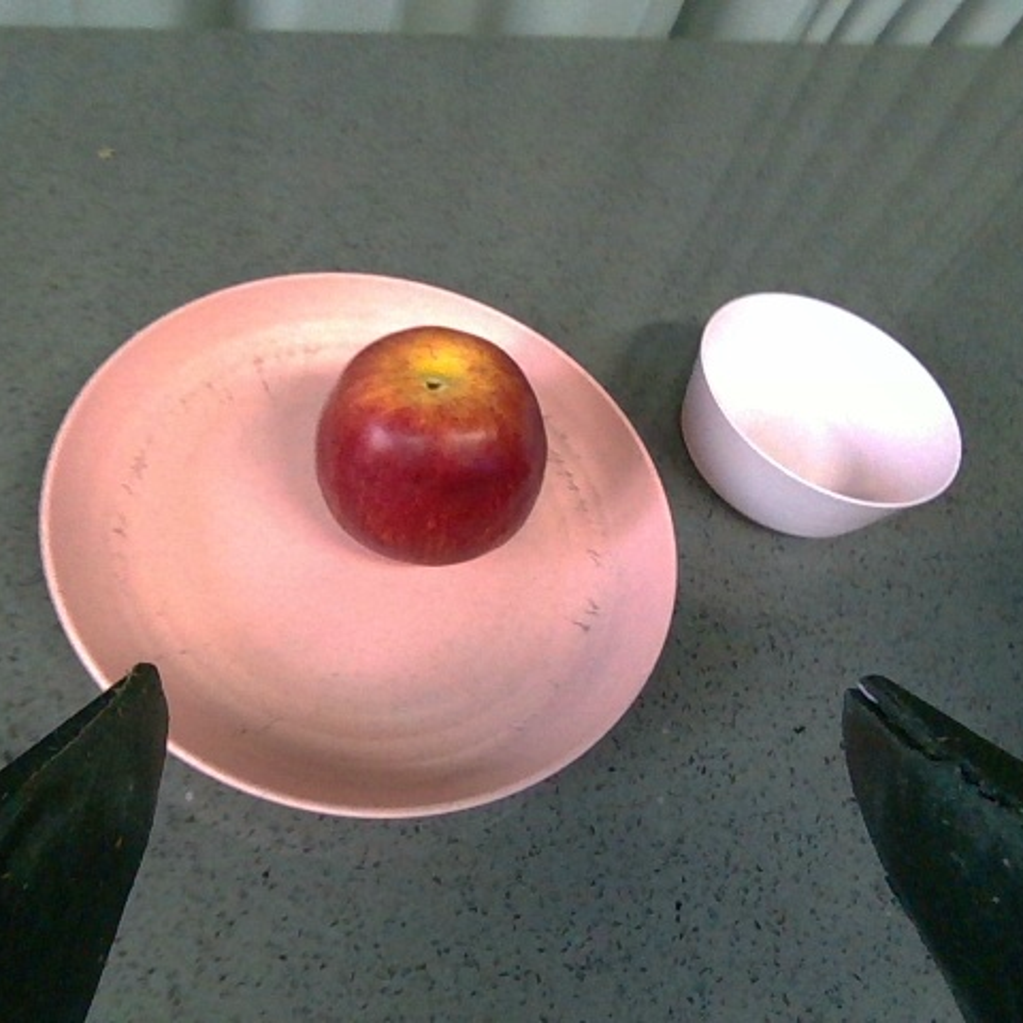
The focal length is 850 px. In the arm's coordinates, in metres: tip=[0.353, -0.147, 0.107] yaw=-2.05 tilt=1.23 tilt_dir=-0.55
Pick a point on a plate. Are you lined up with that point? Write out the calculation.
Plate: pixel (354, 683)
Going straight down, the gripper lands at: (316, 997)
Gap right in the picture ≈ 0.004 m
Gap up in the picture ≈ 0.092 m
Picture right, in the arm's axes = (cos(yaw), sin(yaw)) = (cos(-2.05), sin(-2.05)) = (-0.461, -0.887)
Picture up, in the arm's axes = (-sin(yaw), cos(yaw)) = (0.887, -0.461)
Move = gap right * picture right + gap up * picture up = 0.004 * (-0.461, -0.887) + 0.092 * (0.887, -0.461) = (0.080, -0.046) m
Goal = tip + move = (0.353, -0.147) + (0.080, -0.046) = (0.433, -0.193) m
Length of the move = sqrt(0.080^2 + (-0.046)^2) = 0.092 m
Lined up (within 0.02 m)? 0.092 >= 0.02, so no
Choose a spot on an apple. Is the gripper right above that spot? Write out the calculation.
Apple: pixel (431, 435)
Going straight down, the gripper lands at: (316, 997)
Gap right in the picture ≈ 0.013 m
Gap up in the picture ≈ 0.140 m
Picture right, in the arm's axes = (cos(yaw), sin(yaw)) = (cos(-2.05), sin(-2.05)) = (-0.461, -0.887)
Picture up, in the arm's axes = (-sin(yaw), cos(yaw)) = (0.887, -0.461)
Move = gap right * picture right + gap up * picture up = 0.013 * (-0.461, -0.887) + 0.140 * (0.887, -0.461) = (0.118, -0.076) m
Goal = tip + move = (0.353, -0.147) + (0.118, -0.076) = (0.471, -0.223) m
Length of the move = sqrt(0.118^2 + (-0.076)^2) = 0.140 m
Lined up (within 0.02 m)? 0.140 >= 0.02, so no
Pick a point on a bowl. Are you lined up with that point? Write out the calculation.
Bowl: pixel (819, 427)
Going straight down, the gripper lands at: (316, 997)
Gap right in the picture ≈ 0.216 m
Gap up in the picture ≈ 0.245 m
Picture right, in the arm's axes = (cos(yaw), sin(yaw)) = (cos(-2.05), sin(-2.05)) = (-0.461, -0.887)
Picture up, in the arm's axes = (-sin(yaw), cos(yaw)) = (0.887, -0.461)
Move = gap right * picture right + gap up * picture up = 0.216 * (-0.461, -0.887) + 0.245 * (0.887, -0.461) = (0.118, -0.305) m
Goal = tip + move = (0.353, -0.147) + (0.118, -0.305) = (0.471, -0.452) m
Length of the move = sqrt(0.118^2 + (-0.305)^2) = 0.327 m
Lined up (within 0.02 m)? 0.327 >= 0.02, so no
